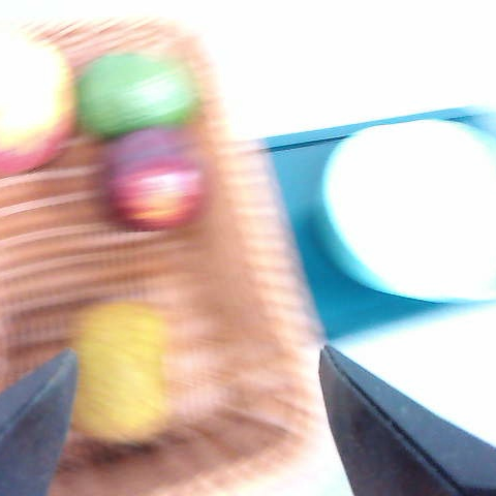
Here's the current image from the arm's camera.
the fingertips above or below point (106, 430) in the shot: Above.
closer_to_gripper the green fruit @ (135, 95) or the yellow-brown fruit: The yellow-brown fruit.
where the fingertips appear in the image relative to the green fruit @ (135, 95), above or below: Below.
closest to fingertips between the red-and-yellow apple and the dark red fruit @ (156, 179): The dark red fruit.
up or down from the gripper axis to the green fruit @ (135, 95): Up.
